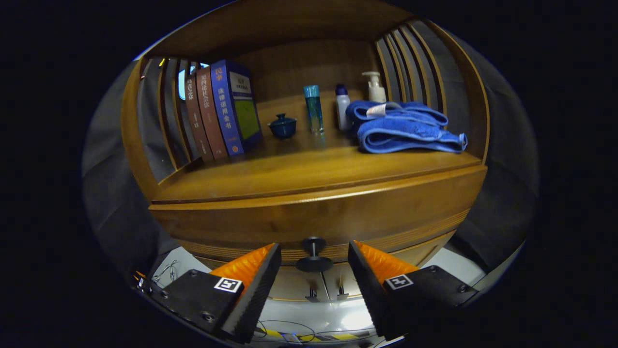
[request] Is point <321, 222> less than 31 cm from the camera?
[reply] Yes.
[request] Which has the larger depth value, the drawer located at <319, 217> or the countertop located at <290, 177>?
[reply] Between the drawer located at <319, 217> and the countertop located at <290, 177>, the one lying at greater depth is the countertop.
[request] Point <274, 76> and point <215, 225>: which is further from the camera?
[reply] When point <274, 76> and point <215, 225> are compared by camera distance, the farther is point <274, 76>.
[request] what is distance of point <432, 146> to the camera
Round it.
[reply] Looking through the camera, point <432, 146> is about 17 cm away.
[request] does the camera sit more than 42 cm from point <180, 140>
[reply] No.
[request] depth of point <200, 142>
Round it.
[reply] From the viewpoint of this photo, point <200, 142> is 31 cm away.
[request] How much distance separates the camera from point <383, 97>? Round it.
[reply] Point <383, 97> is at a depth of 33 cm.
